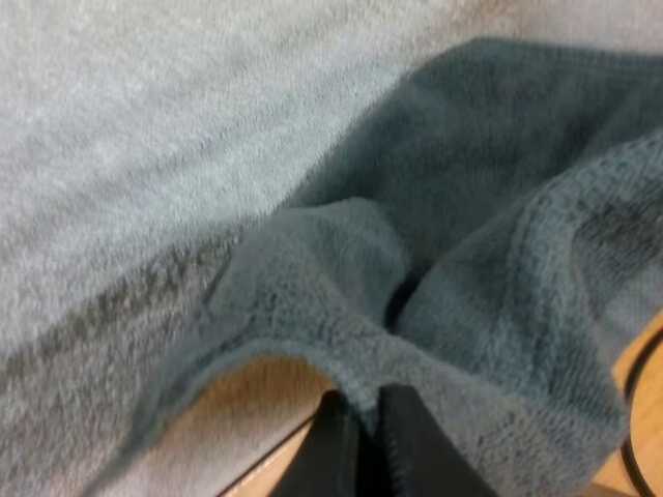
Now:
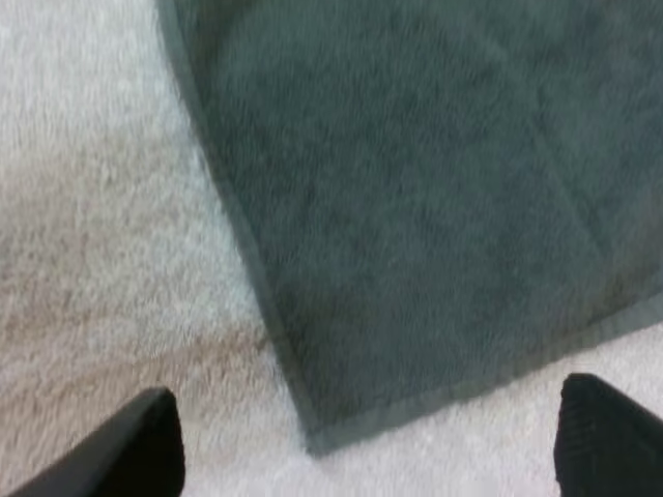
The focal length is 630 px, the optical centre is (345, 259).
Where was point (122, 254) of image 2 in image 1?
out of view
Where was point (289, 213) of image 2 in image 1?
out of view
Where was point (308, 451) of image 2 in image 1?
out of view
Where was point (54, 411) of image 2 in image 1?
out of view
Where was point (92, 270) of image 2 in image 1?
out of view
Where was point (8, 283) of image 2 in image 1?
out of view
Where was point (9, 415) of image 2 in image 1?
out of view
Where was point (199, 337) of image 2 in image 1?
out of view
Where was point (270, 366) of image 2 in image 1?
out of view
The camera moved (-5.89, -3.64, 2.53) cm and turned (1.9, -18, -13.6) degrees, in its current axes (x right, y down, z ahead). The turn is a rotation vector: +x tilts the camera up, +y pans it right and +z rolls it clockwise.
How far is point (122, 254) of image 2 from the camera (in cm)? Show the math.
Match in image 1: out of view, so can't triangulate
Depth by eye ≈ 26.8 cm
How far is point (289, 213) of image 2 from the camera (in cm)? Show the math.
Match in image 1: out of view, so can't triangulate
Depth by eye ≈ 27.7 cm
